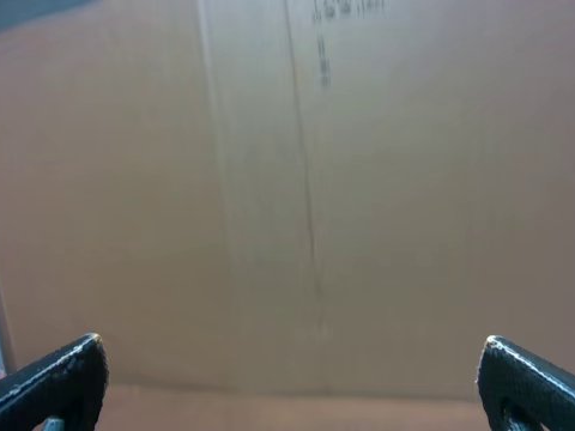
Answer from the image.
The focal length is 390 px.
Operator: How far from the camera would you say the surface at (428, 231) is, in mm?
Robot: 597
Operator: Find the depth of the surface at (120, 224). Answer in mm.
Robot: 771
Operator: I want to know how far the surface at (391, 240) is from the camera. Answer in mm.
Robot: 616
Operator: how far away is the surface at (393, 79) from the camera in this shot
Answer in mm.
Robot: 585
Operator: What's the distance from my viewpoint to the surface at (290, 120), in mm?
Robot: 641
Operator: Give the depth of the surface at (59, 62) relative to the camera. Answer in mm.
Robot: 771
